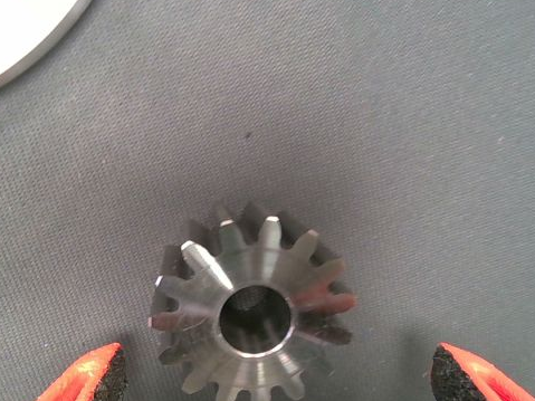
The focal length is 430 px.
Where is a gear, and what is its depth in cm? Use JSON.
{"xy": [245, 307], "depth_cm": 10.6}
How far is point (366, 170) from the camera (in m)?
0.107
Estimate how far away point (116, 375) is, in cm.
9.2
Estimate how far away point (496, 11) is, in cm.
10.2
